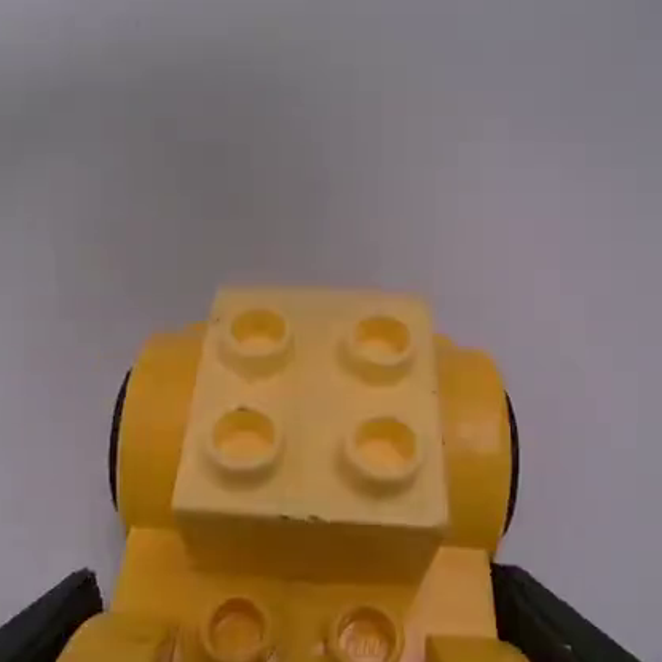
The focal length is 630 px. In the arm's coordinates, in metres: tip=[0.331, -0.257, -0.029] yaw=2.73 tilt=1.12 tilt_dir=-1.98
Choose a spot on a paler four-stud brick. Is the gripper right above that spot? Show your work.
Paler four-stud brick: pixel (315, 407)
Spot straight below the gripper: (296, 603)
Gap right in the picture ≈ 0.002 m
Gap up in the picture ≈ 0.014 m
Picture right, in the arm's axes = (cos(yaw), sin(yaw)) = (cos(2.73), sin(2.73)) = (-0.916, 0.400)
Picture up, in the arm's axes = (-sin(yaw), cos(yaw)) = (-0.400, -0.916)
Move = gap right × picture right + gap up × picture up = 0.002 × (-0.916, 0.400) + 0.014 × (-0.400, -0.916) = (-0.007, -0.012) m
New position = tip + move = (0.331, -0.257) + (-0.007, -0.012) = (0.324, -0.269) m
Length of the move = √((-0.007)² + (-0.012)²) = 0.014 m
Lined up (within 0.02 m)? 0.014 < 0.02, so yes
